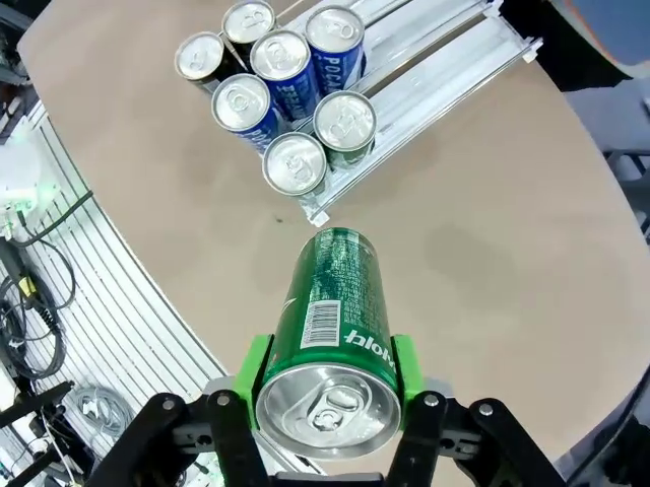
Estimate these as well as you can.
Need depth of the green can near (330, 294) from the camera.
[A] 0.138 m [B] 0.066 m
A
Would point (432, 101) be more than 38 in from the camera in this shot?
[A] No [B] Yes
A
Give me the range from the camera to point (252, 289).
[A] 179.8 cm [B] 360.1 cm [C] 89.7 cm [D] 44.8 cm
D
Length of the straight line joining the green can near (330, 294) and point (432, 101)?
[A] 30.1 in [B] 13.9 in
B
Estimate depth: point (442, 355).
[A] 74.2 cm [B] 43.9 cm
B
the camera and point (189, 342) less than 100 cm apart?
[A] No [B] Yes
B
